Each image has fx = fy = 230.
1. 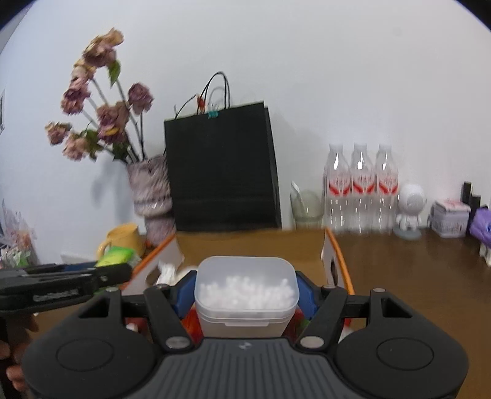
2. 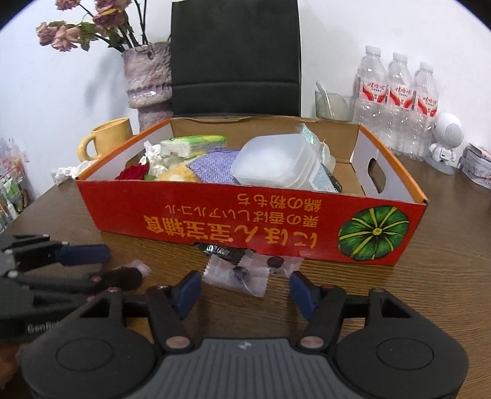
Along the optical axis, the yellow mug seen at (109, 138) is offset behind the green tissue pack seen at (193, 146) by 173 mm.
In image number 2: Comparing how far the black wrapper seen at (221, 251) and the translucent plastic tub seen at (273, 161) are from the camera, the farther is the black wrapper.
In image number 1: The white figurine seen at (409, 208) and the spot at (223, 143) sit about 468 mm from each other.
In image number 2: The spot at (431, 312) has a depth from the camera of 134 mm.
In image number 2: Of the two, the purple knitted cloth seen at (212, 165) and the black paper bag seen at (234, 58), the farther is the black paper bag.
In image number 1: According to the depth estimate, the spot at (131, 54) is 522 mm from the camera.
